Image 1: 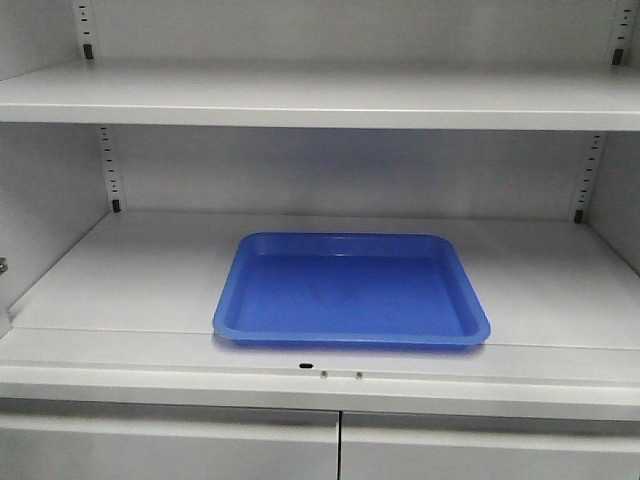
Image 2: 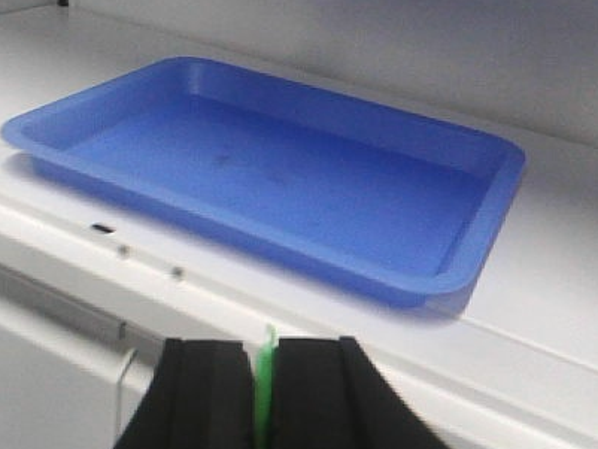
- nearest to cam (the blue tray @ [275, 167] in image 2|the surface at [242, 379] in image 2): The surface at [242, 379] in image 2
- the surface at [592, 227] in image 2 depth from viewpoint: 21.8 inches
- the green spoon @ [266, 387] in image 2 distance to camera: 4.1 inches
